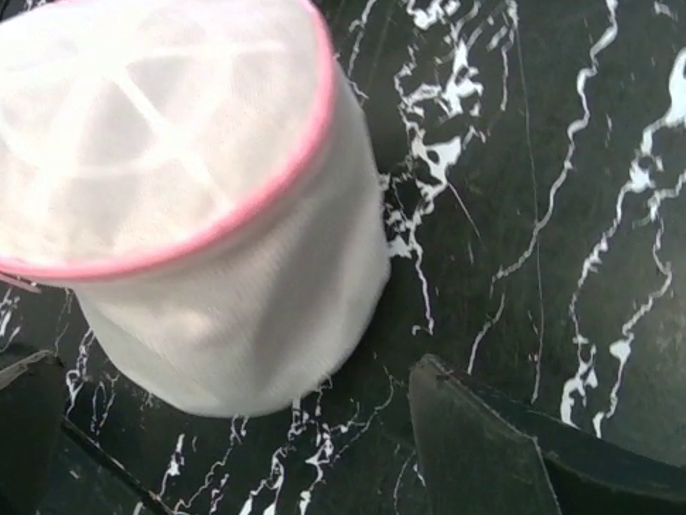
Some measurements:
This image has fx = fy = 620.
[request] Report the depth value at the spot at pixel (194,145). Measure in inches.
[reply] 8.1 in.
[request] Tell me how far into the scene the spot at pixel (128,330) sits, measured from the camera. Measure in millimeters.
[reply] 225 mm.
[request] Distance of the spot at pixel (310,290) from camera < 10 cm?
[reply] No.
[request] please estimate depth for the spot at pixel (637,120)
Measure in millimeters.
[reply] 270 mm.
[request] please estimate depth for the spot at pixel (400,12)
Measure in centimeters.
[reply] 35.3 cm.
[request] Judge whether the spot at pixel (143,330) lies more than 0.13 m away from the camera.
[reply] Yes.
